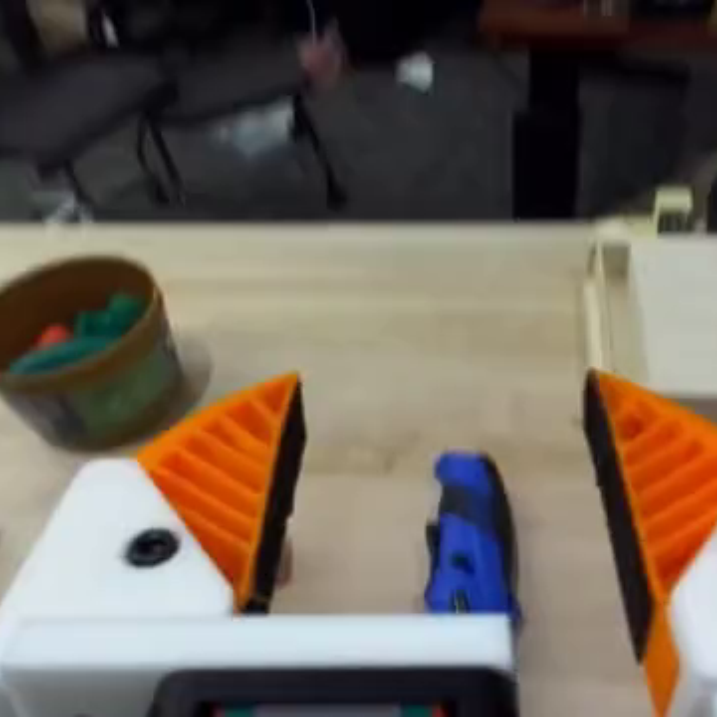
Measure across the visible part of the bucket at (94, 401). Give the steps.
True size ≈ 15.3 cm
Opposite edges: (48, 266), (96, 447)
Size in pixels = sqrt((96 - 48)^2 + (447 - 266)^2) = 187 px
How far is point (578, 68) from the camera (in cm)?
153.0
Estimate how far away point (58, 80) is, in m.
2.001
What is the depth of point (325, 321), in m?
0.654
